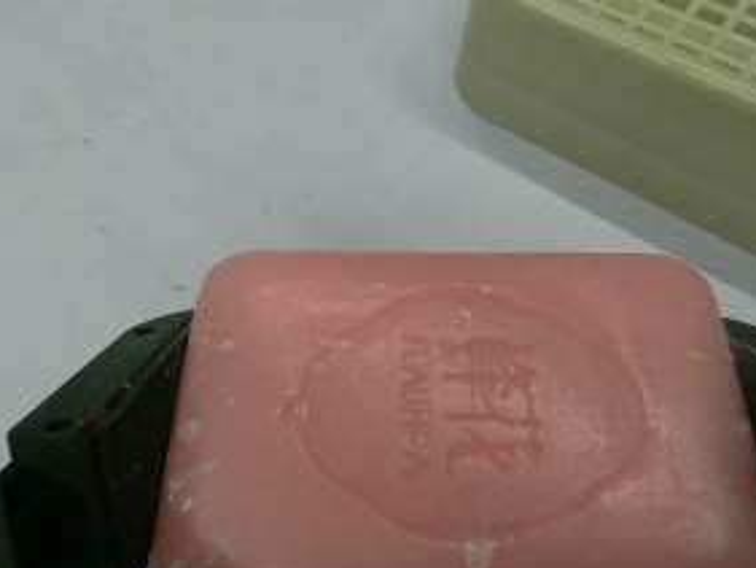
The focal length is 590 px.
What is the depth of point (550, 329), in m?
0.076
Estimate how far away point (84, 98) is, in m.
0.155
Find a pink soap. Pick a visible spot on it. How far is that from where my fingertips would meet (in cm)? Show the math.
Where the fingertips would meet: at (440, 356), depth ≈ 11.2 cm
Pink soap: at (466, 440), depth ≈ 6.8 cm
Ahead = object depth - fingertip depth = 6.8 - 11.2 = -4.4 cm
Right of the fingertips ≈ 0.0 cm
Down from the fingertips ≈ 0.7 cm
Distance = √(ahead² + right² + down²) = √((-4.4)² + 0.0² + 0.7²) = 4.5 cm
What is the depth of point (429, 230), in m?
0.135
